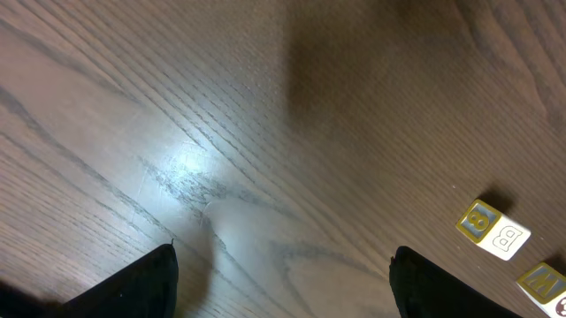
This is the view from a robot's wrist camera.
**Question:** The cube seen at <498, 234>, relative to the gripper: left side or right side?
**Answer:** Right

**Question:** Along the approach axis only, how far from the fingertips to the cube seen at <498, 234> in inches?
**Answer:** 3.7 inches

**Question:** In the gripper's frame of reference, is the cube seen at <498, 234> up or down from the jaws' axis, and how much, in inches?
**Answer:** 2.7 inches down

